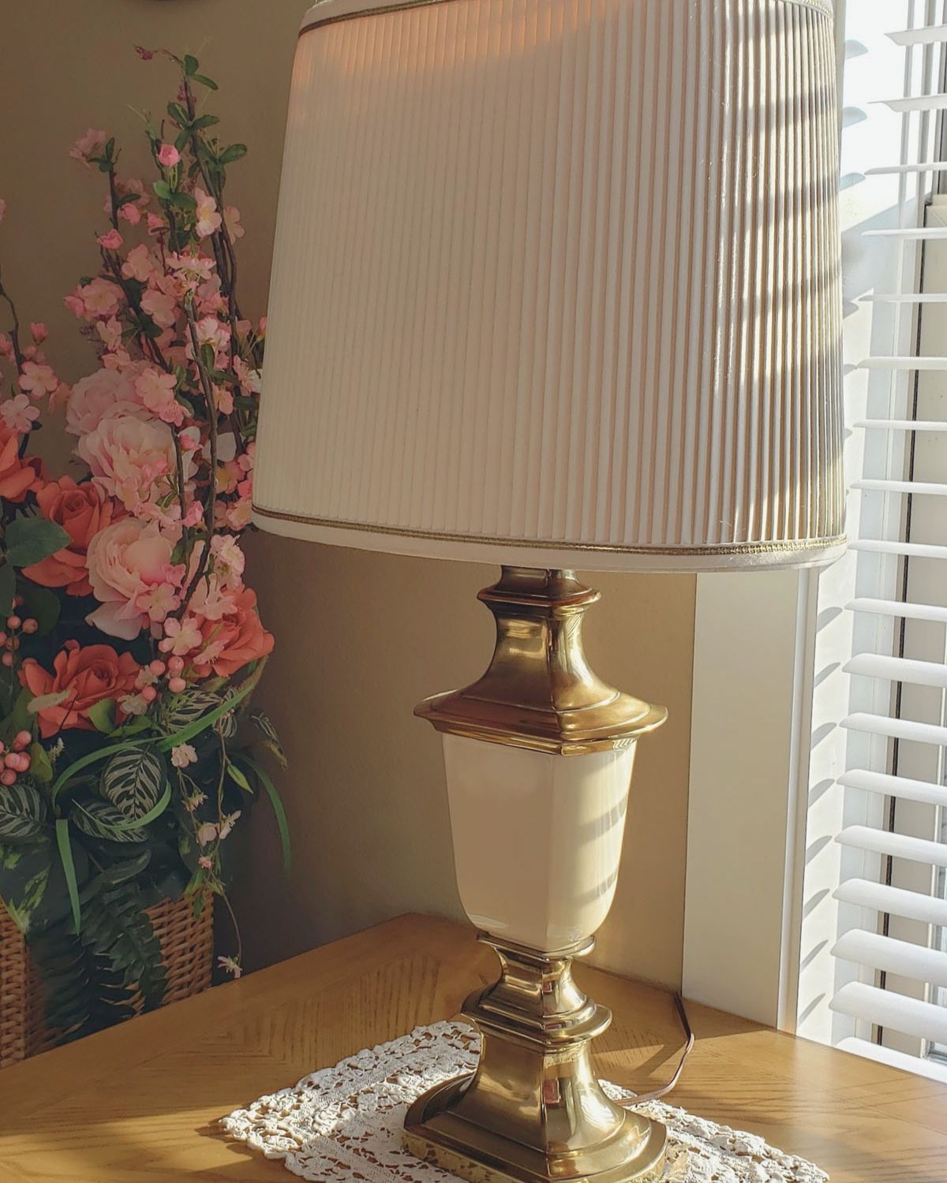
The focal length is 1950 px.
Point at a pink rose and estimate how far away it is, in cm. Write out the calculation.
Pixel: (132, 577)
Opposite edges: (128, 640), (135, 520)
Size in the image = √((135 - 128)² + (640 - 520)²) = 120 px
Physical size ≈ 9.8 cm
Depth = focal length · physical size / size in the image = 1950 · 9.8 / 120 = 159.2 cm
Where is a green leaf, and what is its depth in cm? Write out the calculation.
Pixel: (275, 807)
Opposite edges: (251, 756), (288, 873)
Size in the image = √((288 - 251)² + (873 - 756)²) = 123 px
Physical size ≈ 11.0 cm
Depth = focal length · physical size / size in the image = 1950 · 11.0 / 123 = 174.4 cm
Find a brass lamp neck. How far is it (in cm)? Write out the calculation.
Pixel: (542, 676)
Opposite edges: (492, 586), (585, 751)
Size in the image = √((585 - 492)² + (751 - 586)²) = 189 px
Physical size ≈ 12.9 cm
Depth = focal length · physical size / size in the image = 1950 · 12.9 / 189 = 133.1 cm
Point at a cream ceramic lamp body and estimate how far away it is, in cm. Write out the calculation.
Pixel: (537, 839)
Opposite edges: (520, 749), (555, 950)
Size in the image = √((555 - 520)² + (950 - 749)²) = 204 px
Physical size ≈ 13.9 cm
Depth = focal length · physical size / size in the image = 1950 · 13.9 / 204 = 132.9 cm
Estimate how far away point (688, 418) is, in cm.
114.7
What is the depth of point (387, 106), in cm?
119.8
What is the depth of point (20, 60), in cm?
211.0
